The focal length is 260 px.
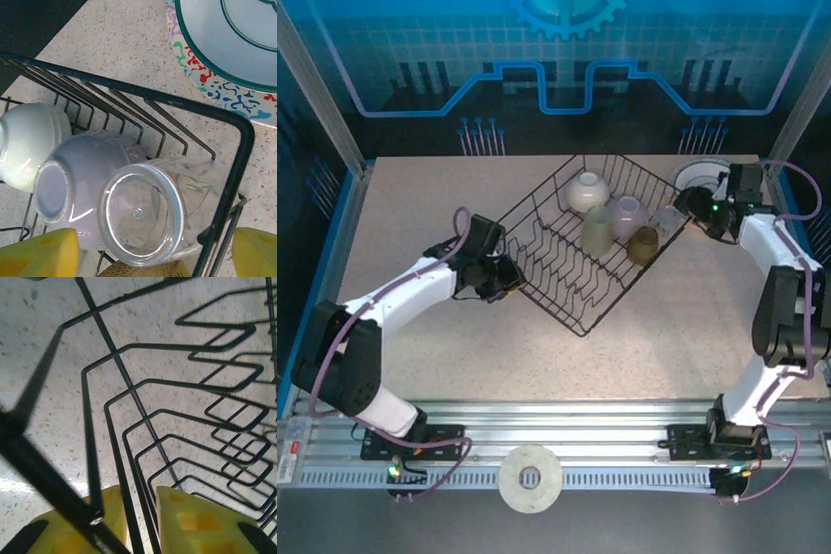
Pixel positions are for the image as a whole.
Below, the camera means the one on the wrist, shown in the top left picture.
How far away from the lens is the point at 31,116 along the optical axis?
0.976ft

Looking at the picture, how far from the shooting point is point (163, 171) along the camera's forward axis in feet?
0.452

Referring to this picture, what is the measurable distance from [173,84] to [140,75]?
1.81 inches

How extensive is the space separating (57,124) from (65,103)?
0.068 meters

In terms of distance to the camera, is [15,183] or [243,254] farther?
[15,183]

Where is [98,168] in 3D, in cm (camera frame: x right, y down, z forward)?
(-3.2, 2.5, 20.7)

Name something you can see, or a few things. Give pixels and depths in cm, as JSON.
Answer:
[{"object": "squiggle-patterned plate", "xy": [255, 111], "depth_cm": 17.9}]

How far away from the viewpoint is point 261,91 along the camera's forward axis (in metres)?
0.162

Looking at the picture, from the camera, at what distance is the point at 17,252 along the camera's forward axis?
0.072 metres

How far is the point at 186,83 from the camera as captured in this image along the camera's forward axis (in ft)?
0.791

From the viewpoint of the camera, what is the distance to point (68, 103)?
1.168ft

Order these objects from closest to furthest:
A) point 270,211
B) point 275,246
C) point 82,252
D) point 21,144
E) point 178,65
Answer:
point 275,246 < point 270,211 < point 178,65 < point 21,144 < point 82,252

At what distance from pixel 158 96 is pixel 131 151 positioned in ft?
0.392

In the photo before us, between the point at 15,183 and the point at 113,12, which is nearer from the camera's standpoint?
the point at 15,183

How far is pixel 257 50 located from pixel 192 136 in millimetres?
78

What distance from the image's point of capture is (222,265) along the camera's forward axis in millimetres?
202

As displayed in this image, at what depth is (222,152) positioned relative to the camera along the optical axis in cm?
21.2

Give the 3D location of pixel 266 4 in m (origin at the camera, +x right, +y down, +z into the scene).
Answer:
(0.095, -0.100, 0.185)
